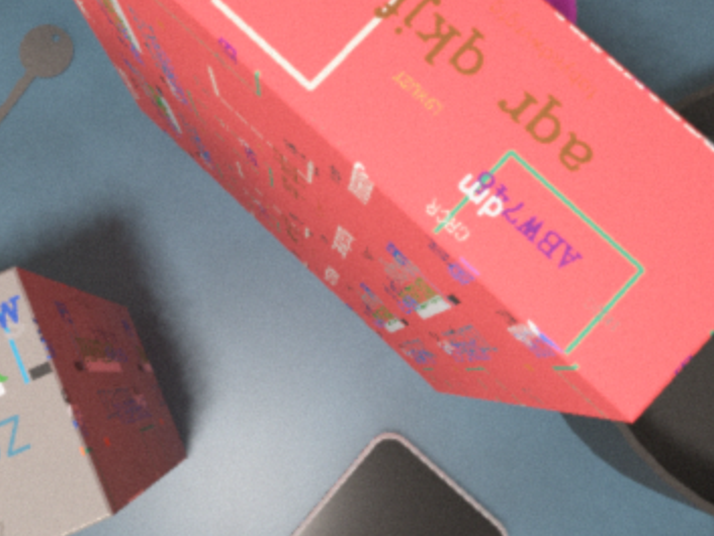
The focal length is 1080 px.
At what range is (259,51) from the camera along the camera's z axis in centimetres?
21.0

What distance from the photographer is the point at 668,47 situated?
51.1 centimetres

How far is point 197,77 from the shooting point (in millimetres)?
274

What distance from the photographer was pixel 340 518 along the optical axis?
47.6cm

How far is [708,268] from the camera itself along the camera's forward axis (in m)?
0.210

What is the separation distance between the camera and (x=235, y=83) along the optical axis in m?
0.237
